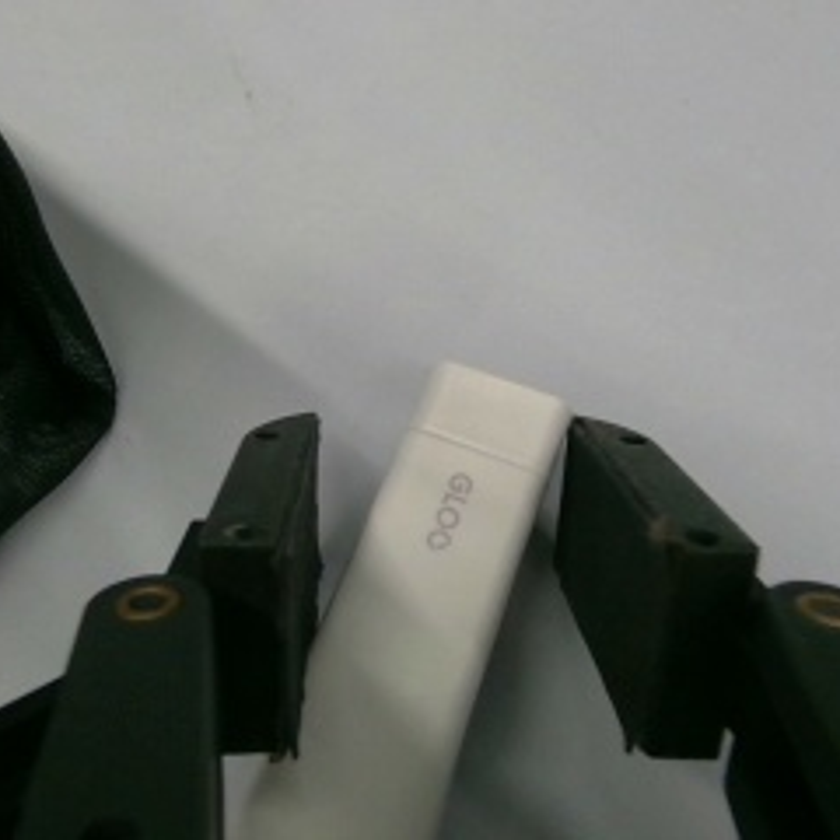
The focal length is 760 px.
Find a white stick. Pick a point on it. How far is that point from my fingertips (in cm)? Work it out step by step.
Where the fingertips would meet: at (425, 478), depth ~ 11.2 cm
White stick: at (449, 544), depth ~ 8.3 cm
Forward = object depth - fingertip depth = 8.3 - 11.2 = -2.9 cm
Right of the fingertips ~ 0.0 cm
Down from the fingertips ~ 0.5 cm
Total distance = sqrt(forward**2 + right**2 + down**2) = sqrt((-2.9)**2 + 0.0**2 + 0.5**2) = 2.9 cm
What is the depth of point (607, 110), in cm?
14.6
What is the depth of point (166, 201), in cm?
14.0
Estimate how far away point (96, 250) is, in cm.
13.6
